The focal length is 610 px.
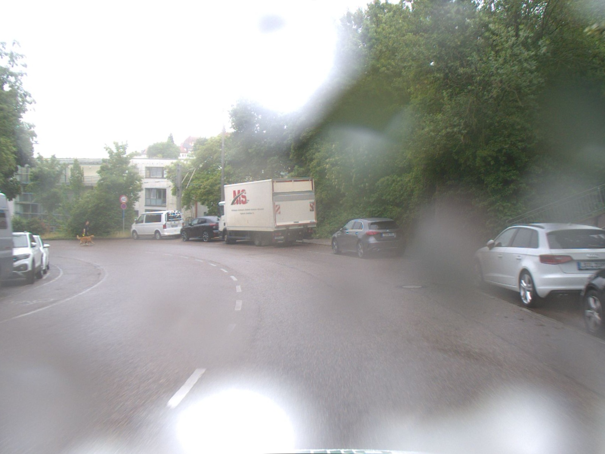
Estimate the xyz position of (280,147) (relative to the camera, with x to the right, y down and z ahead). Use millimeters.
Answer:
(-2036, -6999, 56636)

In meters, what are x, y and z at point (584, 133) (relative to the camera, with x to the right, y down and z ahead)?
(9.55, -3.02, 20.50)

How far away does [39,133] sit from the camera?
26.0m

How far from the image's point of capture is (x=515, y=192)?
21.4 metres

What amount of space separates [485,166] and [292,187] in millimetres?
12647

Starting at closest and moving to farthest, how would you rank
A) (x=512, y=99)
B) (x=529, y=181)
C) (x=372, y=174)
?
(x=512, y=99), (x=529, y=181), (x=372, y=174)

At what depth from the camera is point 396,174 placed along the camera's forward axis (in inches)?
1151

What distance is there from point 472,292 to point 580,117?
439 inches

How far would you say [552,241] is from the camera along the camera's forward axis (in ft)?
34.4

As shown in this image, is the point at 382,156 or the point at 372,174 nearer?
the point at 382,156

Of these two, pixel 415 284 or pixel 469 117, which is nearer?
pixel 415 284

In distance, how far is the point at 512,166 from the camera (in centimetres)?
2093

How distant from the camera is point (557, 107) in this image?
66.6 feet

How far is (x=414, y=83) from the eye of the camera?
885 inches

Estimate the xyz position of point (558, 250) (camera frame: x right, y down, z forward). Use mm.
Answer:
(4359, 384, 10344)

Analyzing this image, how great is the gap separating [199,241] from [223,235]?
340cm

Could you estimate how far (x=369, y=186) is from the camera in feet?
100

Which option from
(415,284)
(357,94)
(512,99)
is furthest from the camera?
(357,94)

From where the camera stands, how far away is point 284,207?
1239 inches

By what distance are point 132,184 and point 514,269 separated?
42.7 metres

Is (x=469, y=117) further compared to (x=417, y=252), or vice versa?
(x=417, y=252)

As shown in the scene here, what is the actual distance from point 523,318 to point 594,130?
44.3ft

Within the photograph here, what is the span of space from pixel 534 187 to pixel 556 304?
1128 cm
